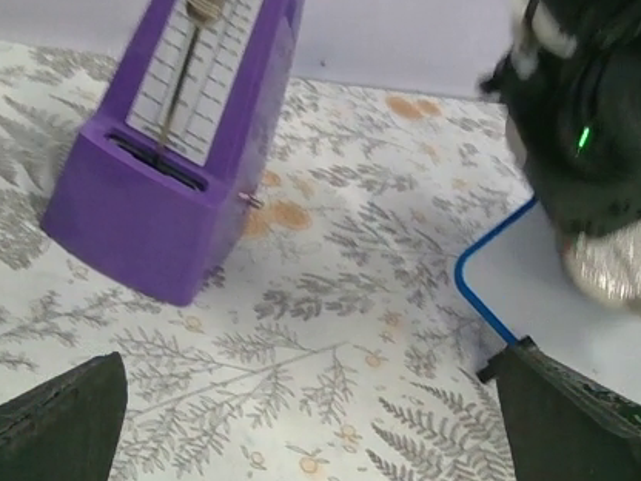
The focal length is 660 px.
is the point at (573, 130) behind the point at (279, 168) depth-wise
Answer: no
Looking at this photo, would you say the point at (107, 204) is nearer to the camera than the point at (97, 76)?
Answer: yes
Give me the direct distance from the point at (256, 210) to the point at (133, 185). (Unit: cm)
Answer: 12.9 cm
Depth estimate for the point at (256, 210), please. (Unit: cm)
Answer: 44.5 cm
Which is further into the scene, the point at (570, 444) or the point at (133, 185)?
Answer: the point at (133, 185)
I'm wondering how far the point at (279, 168) is from the point at (97, 76). (Unit: cm)
Answer: 14.6 cm
Distance between the point at (573, 130) and the point at (570, 444) please
(Unit: cm)
Answer: 18.6 cm
